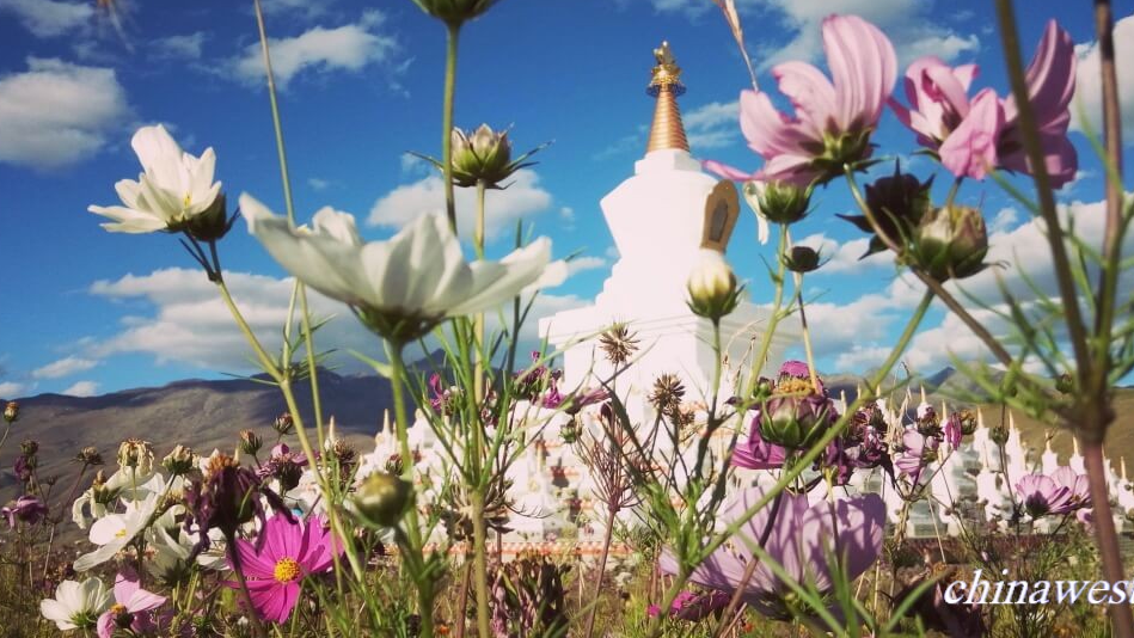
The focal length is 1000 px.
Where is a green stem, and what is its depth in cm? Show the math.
Location: (448, 124)
Endpoints: (451, 23), (453, 233)
Apparent size = √((453 - 451)² + (233 - 23)²) = 210 px
Actual size ≈ 5.5 cm
Distance = focal length · actual size / apparent size = 1000 · 5.5 / 210 = 26.2 cm
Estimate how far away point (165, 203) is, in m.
0.302
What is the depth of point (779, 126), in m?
0.257
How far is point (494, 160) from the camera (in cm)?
31.0
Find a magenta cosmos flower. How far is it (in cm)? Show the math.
Location: (792, 546)
Endpoints: (666, 571), (886, 519)
Apparent size = √((886 - 666)² + (571 - 519)²) = 226 px
Actual size ≈ 6.7 cm
Distance = focal length · actual size / apparent size = 1000 · 6.7 / 226 = 29.6 cm
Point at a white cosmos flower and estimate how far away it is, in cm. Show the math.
Location: (399, 268)
Endpoints: (250, 228), (562, 280)
Apparent size = √((562 - 250)² + (280 - 228)²) = 316 px
Actual size ≈ 7.6 cm
Distance = focal length · actual size / apparent size = 1000 · 7.6 / 316 = 24.1 cm
